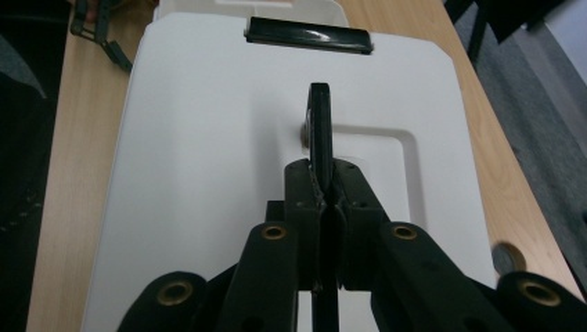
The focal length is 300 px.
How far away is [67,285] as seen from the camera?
28.0cm

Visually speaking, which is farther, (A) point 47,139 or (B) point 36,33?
(B) point 36,33

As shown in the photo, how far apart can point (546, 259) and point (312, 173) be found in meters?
0.44

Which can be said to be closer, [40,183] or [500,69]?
[40,183]

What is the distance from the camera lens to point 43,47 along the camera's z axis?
460 millimetres

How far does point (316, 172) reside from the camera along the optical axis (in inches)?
4.20

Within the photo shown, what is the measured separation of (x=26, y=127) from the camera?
1.219 feet

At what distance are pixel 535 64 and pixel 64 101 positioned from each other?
1937mm

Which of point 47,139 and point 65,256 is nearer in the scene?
point 65,256

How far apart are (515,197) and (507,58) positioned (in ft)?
4.71

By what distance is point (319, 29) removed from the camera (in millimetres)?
189

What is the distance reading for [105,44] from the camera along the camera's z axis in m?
0.34

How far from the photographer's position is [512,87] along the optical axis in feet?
4.64

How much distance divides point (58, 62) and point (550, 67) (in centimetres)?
200.7

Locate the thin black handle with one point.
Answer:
(319, 127)

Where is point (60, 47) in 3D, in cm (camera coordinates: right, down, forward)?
(-35.4, -17.9, 45.4)

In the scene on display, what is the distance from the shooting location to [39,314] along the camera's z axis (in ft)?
0.88

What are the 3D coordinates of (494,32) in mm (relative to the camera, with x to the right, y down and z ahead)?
(871, -575, 1288)
